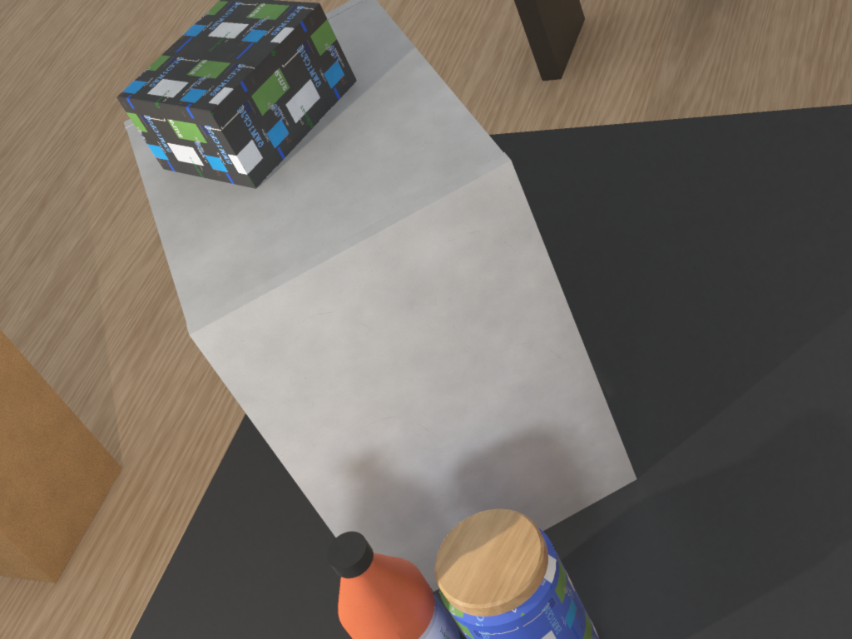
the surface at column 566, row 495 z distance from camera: 100.4 cm.
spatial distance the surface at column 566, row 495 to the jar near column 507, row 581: 20.2 cm.
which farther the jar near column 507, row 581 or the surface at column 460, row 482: The surface at column 460, row 482.
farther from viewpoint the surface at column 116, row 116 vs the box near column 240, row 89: The surface at column 116, row 116.
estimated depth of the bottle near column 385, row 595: 81.9 cm.
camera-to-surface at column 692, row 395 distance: 106.5 cm.
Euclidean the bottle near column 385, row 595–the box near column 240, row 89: 37.4 cm.
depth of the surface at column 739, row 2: 256.3 cm.
